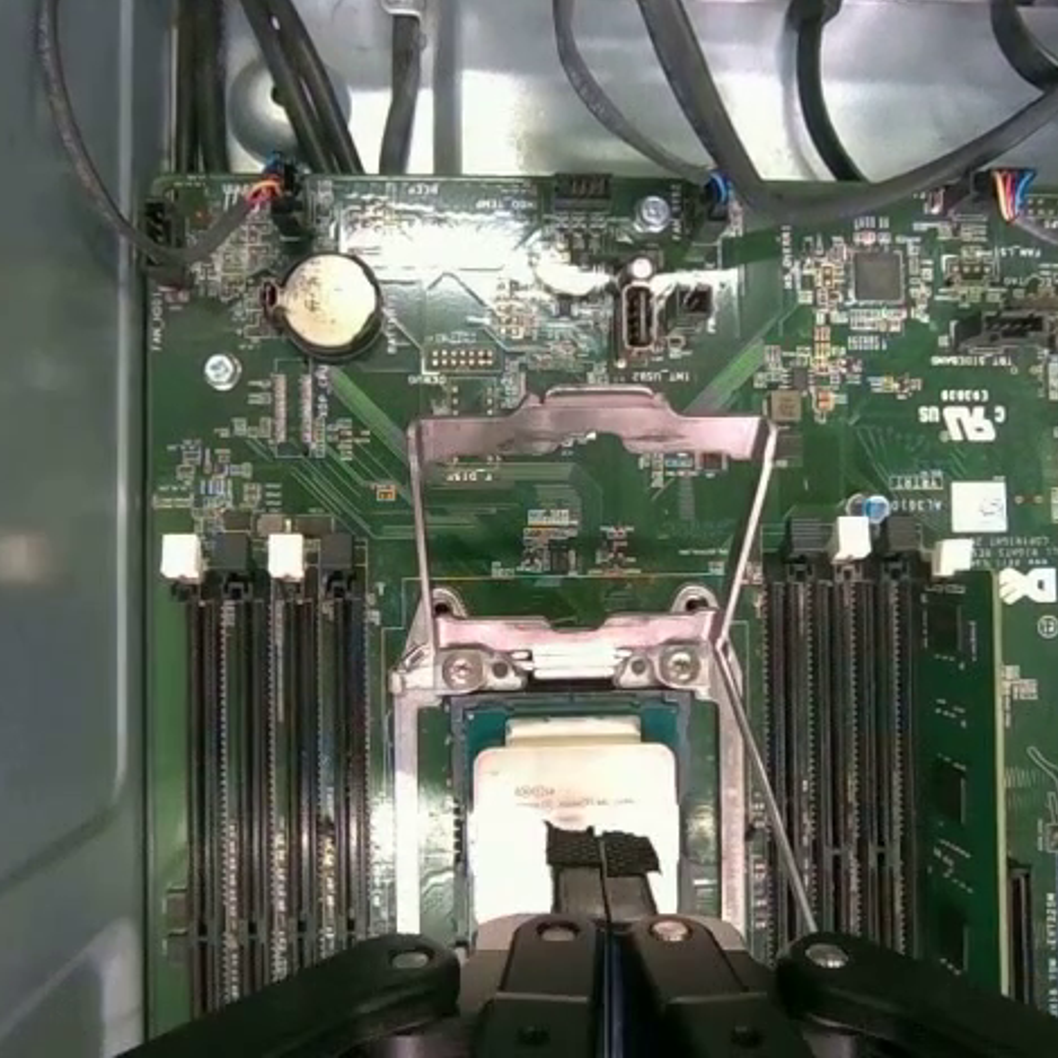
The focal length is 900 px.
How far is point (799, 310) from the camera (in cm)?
20.3
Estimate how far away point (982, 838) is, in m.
0.17
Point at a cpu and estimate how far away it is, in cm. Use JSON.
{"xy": [565, 777], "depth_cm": 18.8}
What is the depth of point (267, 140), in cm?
21.1
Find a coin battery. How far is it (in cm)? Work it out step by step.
Pixel: (330, 303)
Endpoints: (265, 307), (382, 307)
Size in pixels = 382 − 265 = 117 px
True size ≈ 2.5 cm
Depth = focal length × true size ÷ size in pixels = 900 × 2.5 ÷ 117 = 19.2 cm
